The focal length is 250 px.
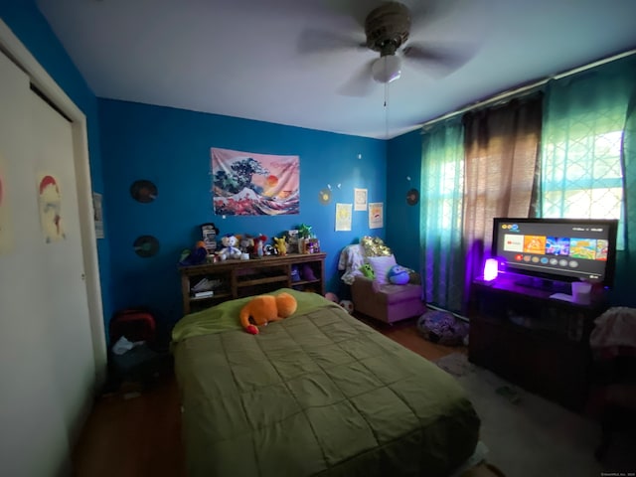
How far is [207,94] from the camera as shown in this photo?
2.30 m

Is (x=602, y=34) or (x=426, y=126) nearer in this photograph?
(x=602, y=34)

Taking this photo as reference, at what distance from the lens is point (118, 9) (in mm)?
1326

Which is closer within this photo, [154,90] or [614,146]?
[614,146]

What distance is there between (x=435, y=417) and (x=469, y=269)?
80.2 inches

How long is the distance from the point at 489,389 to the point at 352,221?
239cm

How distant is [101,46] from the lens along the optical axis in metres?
1.62

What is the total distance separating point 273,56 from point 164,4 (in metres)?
0.65

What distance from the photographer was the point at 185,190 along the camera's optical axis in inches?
105

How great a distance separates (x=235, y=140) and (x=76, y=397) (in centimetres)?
252

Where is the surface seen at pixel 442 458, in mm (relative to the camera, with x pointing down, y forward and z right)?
(918, 1059, 520)

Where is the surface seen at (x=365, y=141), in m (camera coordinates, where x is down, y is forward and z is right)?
(-1.42, 3.72, 0.69)

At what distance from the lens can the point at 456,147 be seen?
2.86 meters

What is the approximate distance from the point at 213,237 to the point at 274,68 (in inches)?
68.4

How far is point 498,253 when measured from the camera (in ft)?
7.81

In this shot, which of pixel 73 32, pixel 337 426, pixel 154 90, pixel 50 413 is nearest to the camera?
pixel 337 426

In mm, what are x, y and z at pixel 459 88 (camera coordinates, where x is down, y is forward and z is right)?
(-1349, 2289, 1278)

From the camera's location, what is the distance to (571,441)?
151 cm

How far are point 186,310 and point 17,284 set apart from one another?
57.8 inches

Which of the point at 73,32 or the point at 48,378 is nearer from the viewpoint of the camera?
the point at 48,378

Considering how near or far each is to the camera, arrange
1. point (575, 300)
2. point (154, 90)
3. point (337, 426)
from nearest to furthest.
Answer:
point (337, 426)
point (575, 300)
point (154, 90)

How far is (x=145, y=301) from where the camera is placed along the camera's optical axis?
256 cm

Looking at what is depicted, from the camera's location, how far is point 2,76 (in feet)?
3.35
